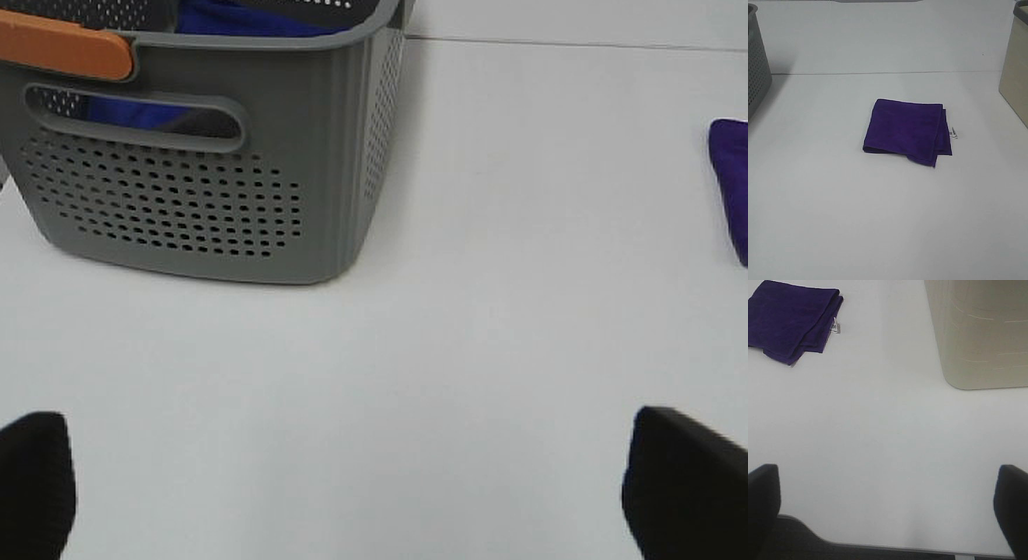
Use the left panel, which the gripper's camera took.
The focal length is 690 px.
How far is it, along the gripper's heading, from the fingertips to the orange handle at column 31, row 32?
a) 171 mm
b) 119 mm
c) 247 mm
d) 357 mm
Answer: c)
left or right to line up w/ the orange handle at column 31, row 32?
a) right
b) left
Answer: b)
